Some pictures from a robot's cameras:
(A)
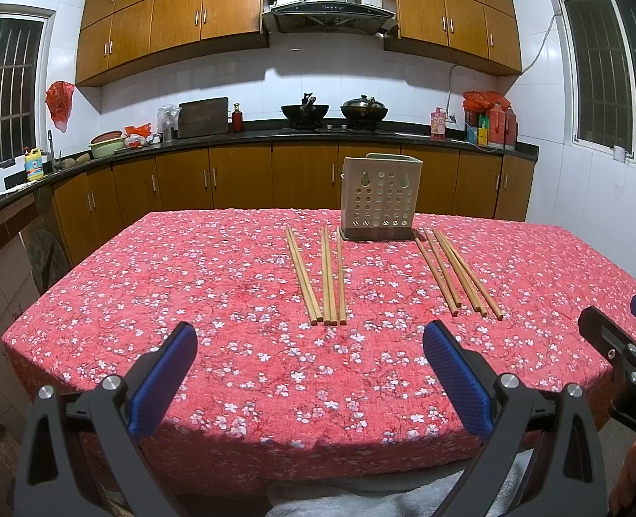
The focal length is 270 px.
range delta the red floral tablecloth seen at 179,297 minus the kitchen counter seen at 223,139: -1092 mm
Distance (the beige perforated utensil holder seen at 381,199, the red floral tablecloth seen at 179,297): 338 mm
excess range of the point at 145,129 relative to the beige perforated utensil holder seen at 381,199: 1263 mm
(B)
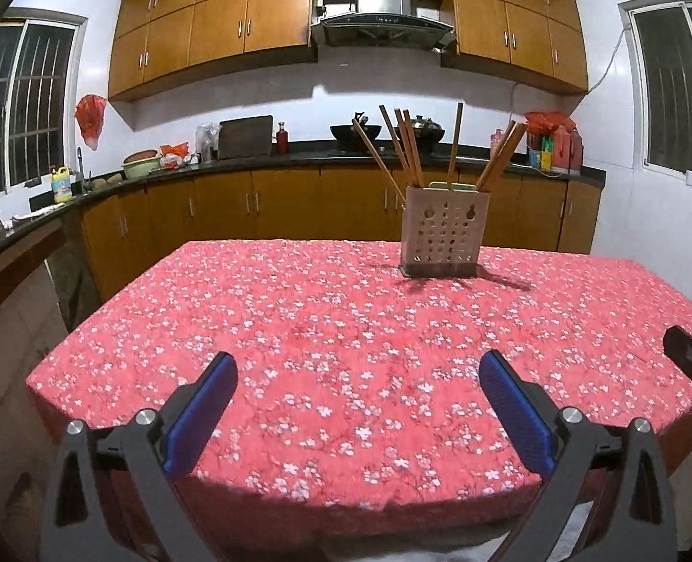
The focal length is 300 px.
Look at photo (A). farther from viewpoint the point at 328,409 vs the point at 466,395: the point at 328,409
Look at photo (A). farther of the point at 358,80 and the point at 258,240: the point at 358,80
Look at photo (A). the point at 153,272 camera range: 352 mm
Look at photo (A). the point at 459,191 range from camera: 1583 mm
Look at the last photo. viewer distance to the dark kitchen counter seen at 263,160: 1431 mm
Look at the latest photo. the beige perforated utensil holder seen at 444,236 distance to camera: 423 mm
